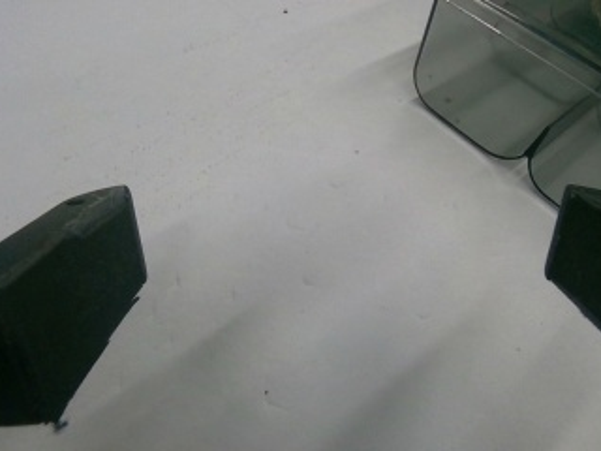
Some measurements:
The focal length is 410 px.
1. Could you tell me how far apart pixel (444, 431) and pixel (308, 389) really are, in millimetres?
37 mm.
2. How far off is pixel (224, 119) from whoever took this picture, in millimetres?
163 mm.
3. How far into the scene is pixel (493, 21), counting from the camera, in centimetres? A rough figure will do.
14 cm.
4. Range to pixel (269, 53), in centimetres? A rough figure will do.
19 cm.
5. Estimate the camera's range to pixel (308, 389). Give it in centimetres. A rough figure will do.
11 cm.
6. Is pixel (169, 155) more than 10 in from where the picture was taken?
Nope.
